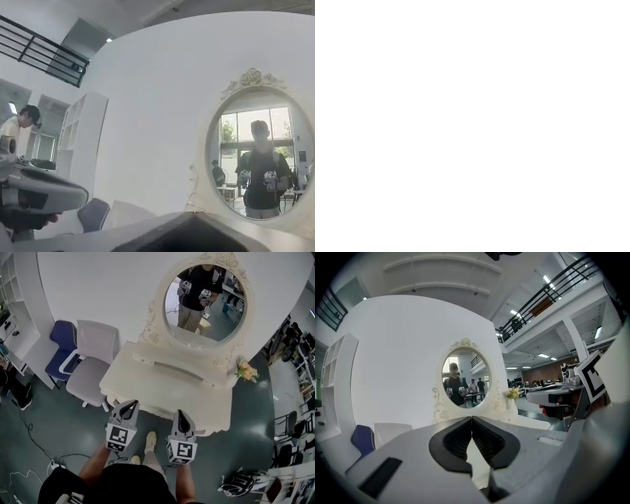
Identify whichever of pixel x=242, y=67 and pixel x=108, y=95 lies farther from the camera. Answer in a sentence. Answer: Of the pair pixel x=242, y=67 and pixel x=108, y=95, the one farther out is pixel x=108, y=95.
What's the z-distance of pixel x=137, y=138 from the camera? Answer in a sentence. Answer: Measured from the camera, pixel x=137, y=138 is 1.062 m away.
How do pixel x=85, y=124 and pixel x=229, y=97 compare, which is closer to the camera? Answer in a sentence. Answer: Of pixel x=85, y=124 and pixel x=229, y=97, the camera is closer to pixel x=229, y=97.
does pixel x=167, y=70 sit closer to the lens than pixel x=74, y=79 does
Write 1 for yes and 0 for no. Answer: 1
